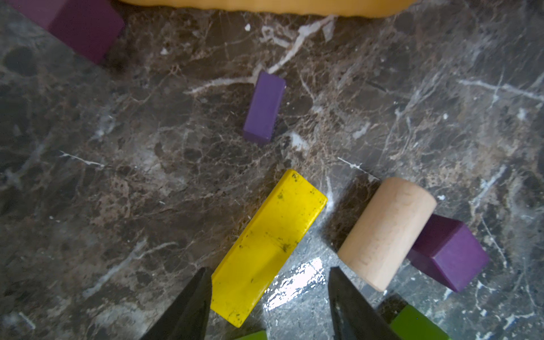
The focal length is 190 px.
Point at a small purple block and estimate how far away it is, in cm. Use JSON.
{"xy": [263, 108], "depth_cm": 9.7}
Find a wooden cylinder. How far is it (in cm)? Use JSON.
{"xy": [385, 233], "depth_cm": 10.8}
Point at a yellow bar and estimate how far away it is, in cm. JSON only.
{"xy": [268, 246], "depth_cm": 11.4}
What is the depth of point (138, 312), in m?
0.119
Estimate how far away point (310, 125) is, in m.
0.131
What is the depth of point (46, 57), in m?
0.111
